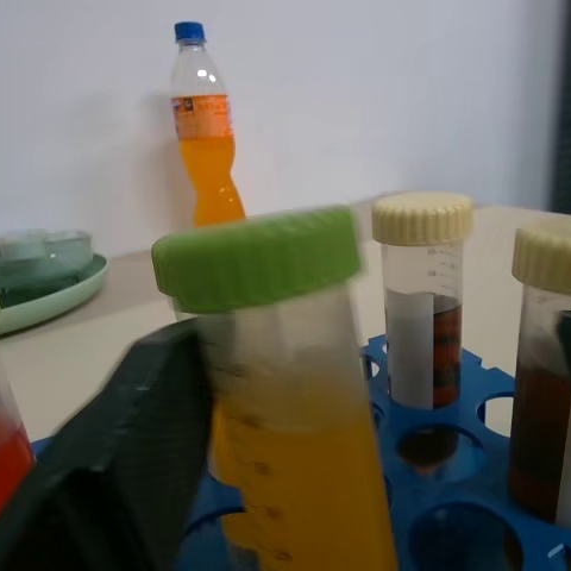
Question: Find the true width of the green cap at pixel (263, 261). (in millimeters)
Answer: Around 13 millimetres across.

Question: Estimate the distance between the camera and the green cap at pixel (263, 261). (in millimeters)
Answer: Estimated at 72 millimetres.

Question: What is the length of the green cap at pixel (263, 261) at its widest or tallest, whichever is longer in millimeters?
Answer: 35 millimetres end to end.

